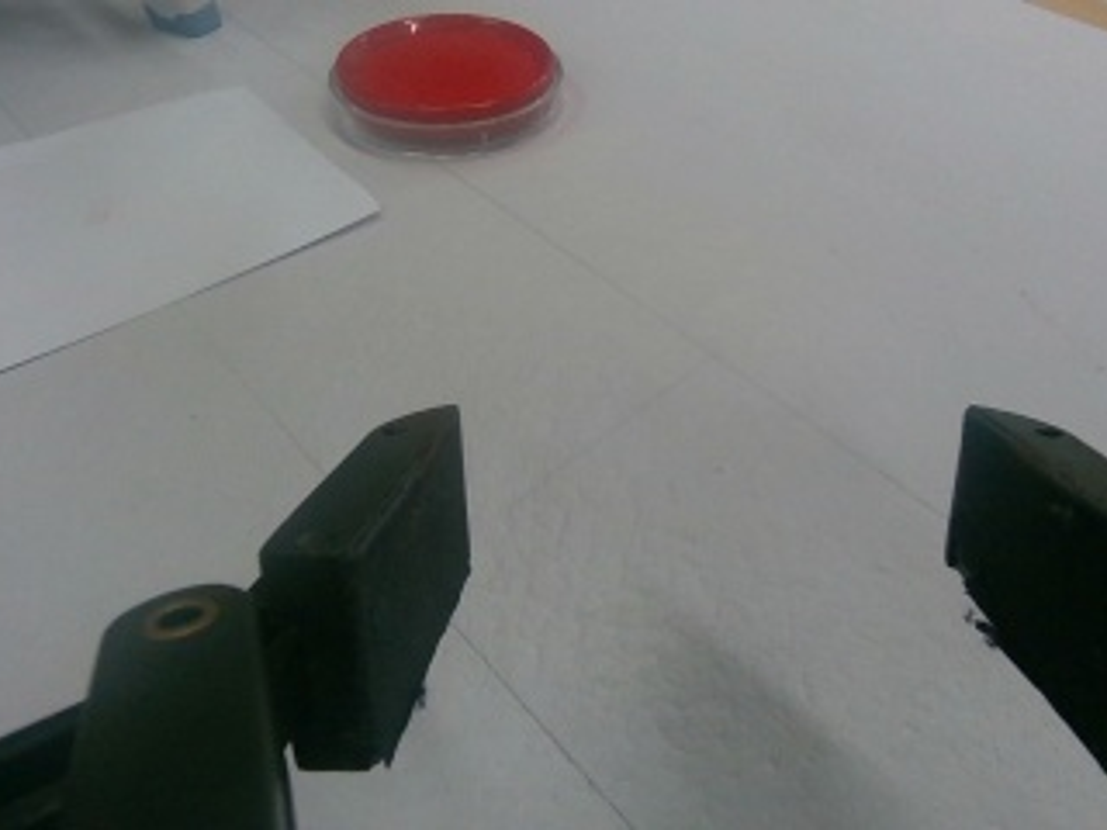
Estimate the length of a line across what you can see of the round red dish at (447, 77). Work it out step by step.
Real span ≈ 7.5 cm
Edge pixels: (333, 81), (558, 81)
Span in the image = 558 − 333 = 225 px
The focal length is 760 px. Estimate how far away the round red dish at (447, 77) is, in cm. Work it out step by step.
Distance = focal length × real span ÷ span in the image = 760 × 7.5 ÷ 225 = 25.3 cm
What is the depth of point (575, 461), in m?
0.170
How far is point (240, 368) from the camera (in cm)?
18.4
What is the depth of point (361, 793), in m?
0.123
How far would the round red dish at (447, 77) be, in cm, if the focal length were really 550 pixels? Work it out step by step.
Distance = focal length × real span ÷ span in the image = 550 × 7.5 ÷ 225 = 18.3 cm
